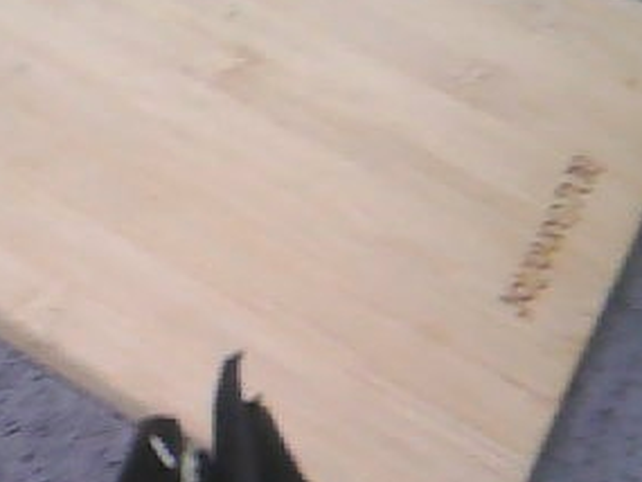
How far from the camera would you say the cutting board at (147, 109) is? Approximately 36.5 cm
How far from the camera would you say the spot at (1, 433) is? Approximately 31.3 cm
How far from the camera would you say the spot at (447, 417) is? Approximately 32.5 cm
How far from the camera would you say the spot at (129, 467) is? Approximately 9.9 cm
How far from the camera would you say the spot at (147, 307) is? Approximately 32.6 cm
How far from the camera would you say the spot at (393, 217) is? Approximately 36.0 cm
